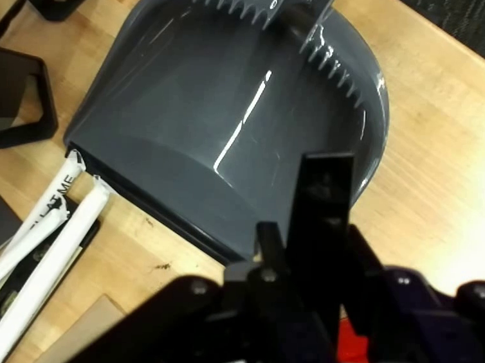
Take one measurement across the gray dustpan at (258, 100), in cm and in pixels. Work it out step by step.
Real size ≈ 20.6 cm
Edge pixels: (128, 16), (372, 174)
Size in the image = sqrt((372 - 128)^2 + (174 - 16)^2) = 291 px
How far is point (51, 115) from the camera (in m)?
0.403
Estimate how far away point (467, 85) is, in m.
0.379
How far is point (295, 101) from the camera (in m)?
0.383
